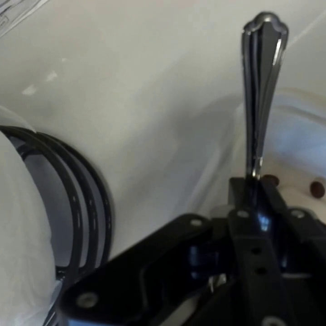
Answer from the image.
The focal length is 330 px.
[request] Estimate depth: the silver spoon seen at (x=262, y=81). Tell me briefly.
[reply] It's 14.2 cm away.
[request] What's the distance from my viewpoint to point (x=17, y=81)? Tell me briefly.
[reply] It's roughly 28.7 cm from the lens.
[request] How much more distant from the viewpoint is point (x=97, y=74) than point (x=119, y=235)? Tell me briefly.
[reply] Point (x=97, y=74) sits 3.7 cm further back.
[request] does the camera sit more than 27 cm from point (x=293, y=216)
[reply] no
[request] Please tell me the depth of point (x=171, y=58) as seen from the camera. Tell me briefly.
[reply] The camera is 26.2 cm from point (x=171, y=58).
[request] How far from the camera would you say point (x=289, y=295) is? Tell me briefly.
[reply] 8.2 cm, roughly.
